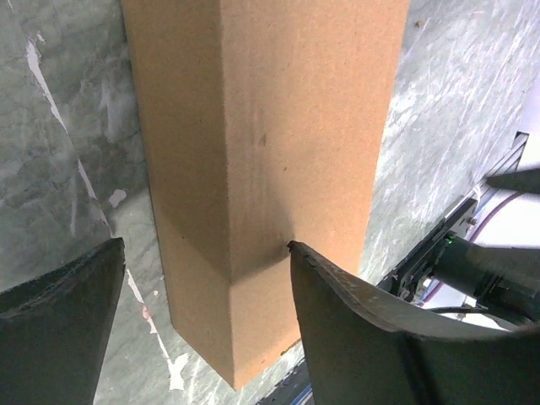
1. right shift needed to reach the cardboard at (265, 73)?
Yes.
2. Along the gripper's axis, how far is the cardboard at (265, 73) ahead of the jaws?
15 mm.
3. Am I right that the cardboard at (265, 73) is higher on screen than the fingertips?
Yes.
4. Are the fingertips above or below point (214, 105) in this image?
Below.
